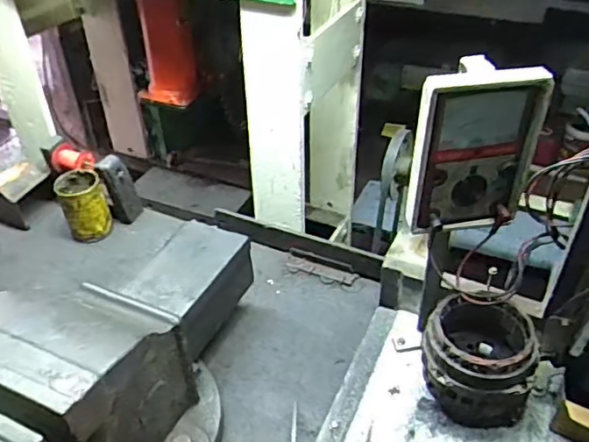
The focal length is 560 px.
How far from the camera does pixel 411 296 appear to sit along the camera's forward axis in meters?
0.827

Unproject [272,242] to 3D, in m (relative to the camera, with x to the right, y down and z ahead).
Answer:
(-0.039, 0.037, 0.981)

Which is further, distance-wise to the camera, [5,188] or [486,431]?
[5,188]

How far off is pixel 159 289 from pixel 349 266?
337 mm

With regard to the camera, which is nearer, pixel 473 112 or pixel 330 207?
pixel 473 112

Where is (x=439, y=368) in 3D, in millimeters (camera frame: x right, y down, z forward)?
(172, 175, 665)

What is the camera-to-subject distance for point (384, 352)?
2.595 ft

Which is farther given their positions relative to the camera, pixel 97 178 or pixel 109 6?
pixel 109 6

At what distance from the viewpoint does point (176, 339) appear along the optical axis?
64.4cm

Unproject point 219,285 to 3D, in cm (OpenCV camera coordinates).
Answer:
(-10.1, 8.7, 75.9)

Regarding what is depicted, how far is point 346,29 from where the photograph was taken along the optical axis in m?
1.111

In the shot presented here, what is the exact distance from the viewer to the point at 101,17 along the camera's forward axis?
144.0 cm

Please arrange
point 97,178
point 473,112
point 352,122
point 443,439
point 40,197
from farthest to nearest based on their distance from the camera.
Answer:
1. point 352,122
2. point 40,197
3. point 97,178
4. point 443,439
5. point 473,112

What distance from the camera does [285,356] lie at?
848 millimetres

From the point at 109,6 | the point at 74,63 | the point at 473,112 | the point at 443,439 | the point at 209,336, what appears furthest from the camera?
the point at 74,63

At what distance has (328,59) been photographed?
3.750ft

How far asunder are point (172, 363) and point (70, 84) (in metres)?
2.345

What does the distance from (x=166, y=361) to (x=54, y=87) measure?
94.75 inches

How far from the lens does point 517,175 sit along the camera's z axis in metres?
0.607

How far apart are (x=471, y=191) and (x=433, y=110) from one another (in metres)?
0.119

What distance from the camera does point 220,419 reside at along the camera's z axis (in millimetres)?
729

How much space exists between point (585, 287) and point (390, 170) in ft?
1.438

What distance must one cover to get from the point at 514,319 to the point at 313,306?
0.342m
